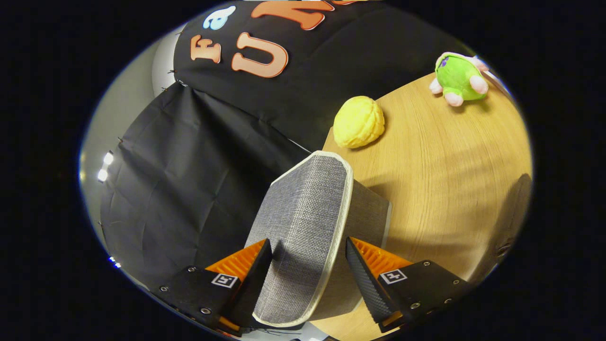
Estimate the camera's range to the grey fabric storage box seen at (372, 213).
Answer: about 208 mm
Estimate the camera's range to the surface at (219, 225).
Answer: about 747 mm
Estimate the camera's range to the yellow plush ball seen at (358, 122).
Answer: about 342 mm
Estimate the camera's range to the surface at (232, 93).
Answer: about 767 mm
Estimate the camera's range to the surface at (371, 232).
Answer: about 197 mm
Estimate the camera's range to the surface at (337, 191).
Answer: about 152 mm
